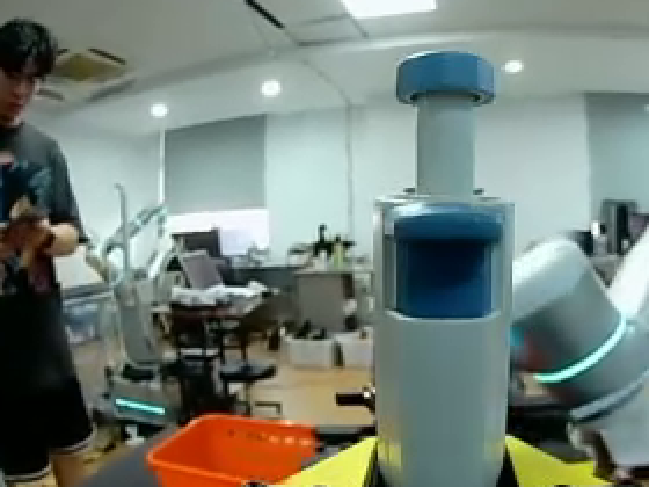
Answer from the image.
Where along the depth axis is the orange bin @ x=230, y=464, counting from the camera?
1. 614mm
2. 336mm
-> 1
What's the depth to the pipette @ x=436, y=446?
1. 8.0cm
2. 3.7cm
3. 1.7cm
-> 1
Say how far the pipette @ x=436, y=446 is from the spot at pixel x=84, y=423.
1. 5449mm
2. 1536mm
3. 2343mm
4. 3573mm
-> 2
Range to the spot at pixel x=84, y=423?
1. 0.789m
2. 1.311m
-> 2
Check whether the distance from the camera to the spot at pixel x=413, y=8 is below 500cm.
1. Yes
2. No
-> 1
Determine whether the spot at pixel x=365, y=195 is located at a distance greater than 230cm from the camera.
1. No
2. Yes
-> 2
